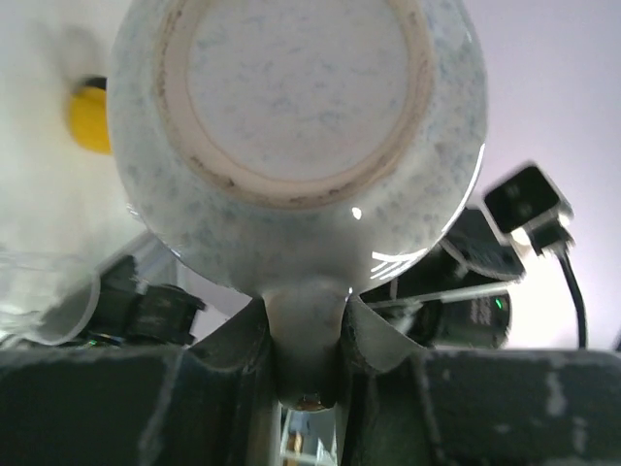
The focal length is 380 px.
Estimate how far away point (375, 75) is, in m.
0.10
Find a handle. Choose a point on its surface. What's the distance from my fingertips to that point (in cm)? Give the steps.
Where the fingertips would meet: at (307, 281), depth ~ 14.9 cm
Handle: at (305, 311), depth ~ 9.7 cm
Forward = object depth - fingertip depth = 9.7 - 14.9 = -5.2 cm
Right of the fingertips ~ 0.0 cm
Down from the fingertips ~ 0.1 cm
Total distance = sqrt(forward**2 + right**2 + down**2) = sqrt((-5.2)**2 + 0.0**2 + 0.1**2) = 5.2 cm
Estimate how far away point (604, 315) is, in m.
0.74
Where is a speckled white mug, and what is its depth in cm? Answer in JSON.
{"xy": [298, 138], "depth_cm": 9.4}
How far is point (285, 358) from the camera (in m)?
0.10
